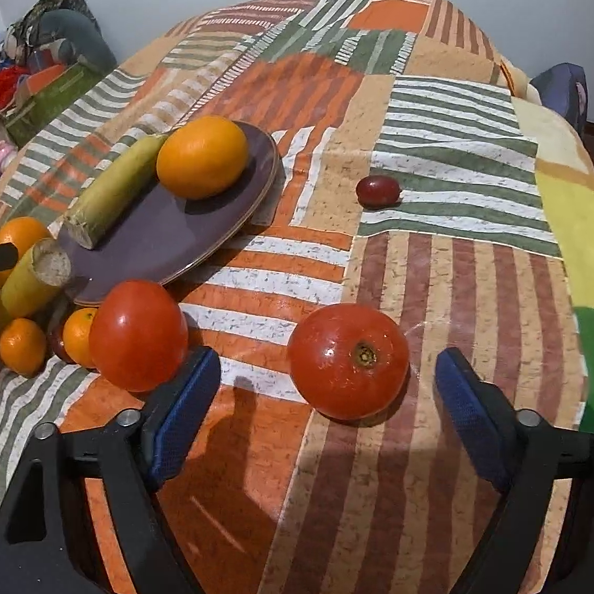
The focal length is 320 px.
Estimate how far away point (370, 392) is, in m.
0.106
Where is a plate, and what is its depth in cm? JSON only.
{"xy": [210, 222], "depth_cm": 19.5}
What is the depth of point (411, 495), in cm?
10.3
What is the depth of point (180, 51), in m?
0.415
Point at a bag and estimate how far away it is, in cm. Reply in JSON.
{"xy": [563, 86], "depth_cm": 88.0}
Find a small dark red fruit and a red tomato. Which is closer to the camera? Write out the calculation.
Small dark red fruit: pixel (377, 190), depth ≈ 19.7 cm
Red tomato: pixel (349, 360), depth ≈ 10.7 cm
Depths: 10.7 < 19.7
Closer to the camera: red tomato
